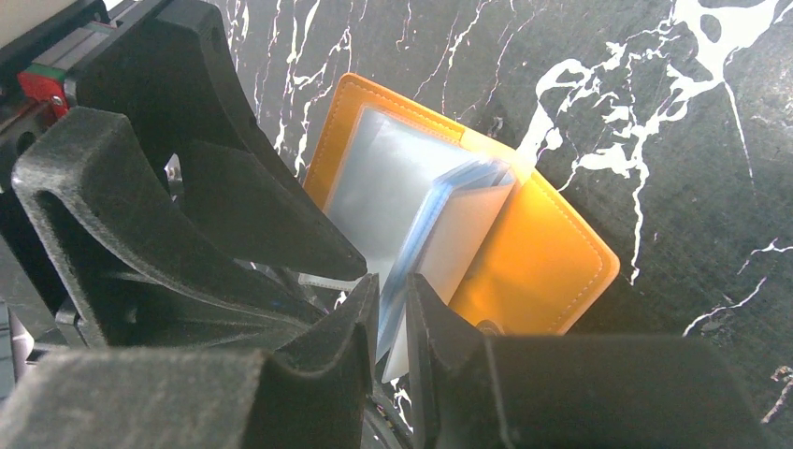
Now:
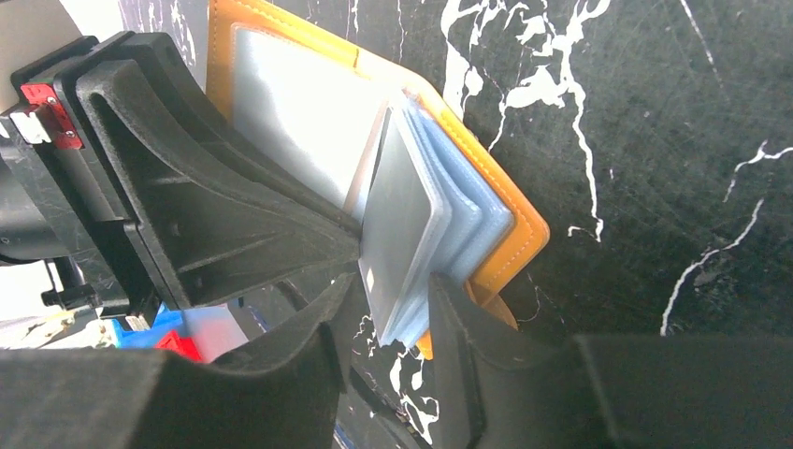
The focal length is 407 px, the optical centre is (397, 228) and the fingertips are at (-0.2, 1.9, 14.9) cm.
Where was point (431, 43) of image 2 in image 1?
[522, 98]
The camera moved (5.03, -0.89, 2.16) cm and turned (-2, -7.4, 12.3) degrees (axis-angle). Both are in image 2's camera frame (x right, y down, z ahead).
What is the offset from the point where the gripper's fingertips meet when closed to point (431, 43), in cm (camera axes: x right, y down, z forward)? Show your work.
In image 1: (522, 98)
Lens distortion: small
Without the rotation = (522, 98) rotated by (2, 7.4, -12.3) degrees = (549, 45)
Parallax in x = 549 − 431 = 118 px
Pixels from centre = 549 − 397 = 152 px
Depth = (focal length × move right − pixels from centre × move ahead) / parallax = (407 × 5.03 − 152 × 2.16) / 118 = (2047.21 − 328.32) / 118 = 1718.89 / 118 = 14.6 cm
Right of the camera = (x − centre x) × depth / focal length = (431 − 397) × 14.6 / 407 = 1.2 cm
Down from the camera = (y − centre y) × depth / focal length = (43 − 228) × 14.6 / 407 = -6.6 cm
From the fingertips = (right, down, depth) − fingertips = (1.2, -6.6, 14.6) − (-0.2, 1.9, 14.9) = (1.4, -8.5, -0.3) cm
Is that point where the fingertips would close? no
